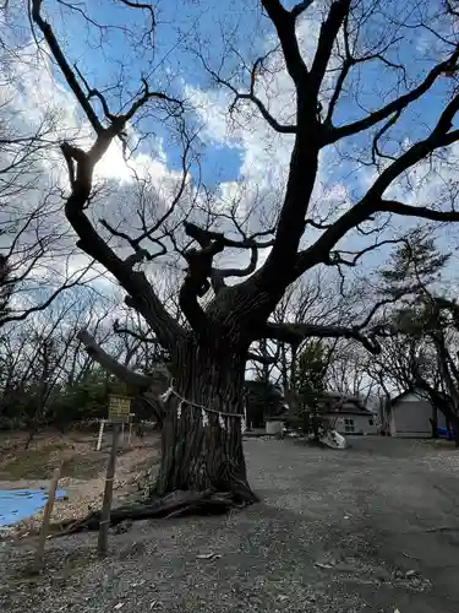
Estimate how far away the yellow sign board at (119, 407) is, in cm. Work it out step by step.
Endpoints: (119, 395), (119, 423)
Physical size ≈ 28.4 cm
Size in pixels = 423 - 395 = 28 px
Focal length ≈ 440 px
Distance from the camera = focal length × physical size / size in pixels = 440 × 28.4 / 28 = 446.3 cm
